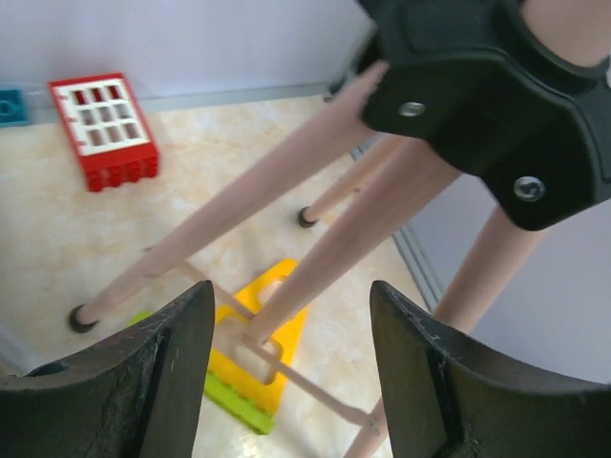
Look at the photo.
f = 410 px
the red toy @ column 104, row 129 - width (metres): 0.065
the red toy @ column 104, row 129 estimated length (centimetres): 10.1
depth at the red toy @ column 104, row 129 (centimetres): 34.9
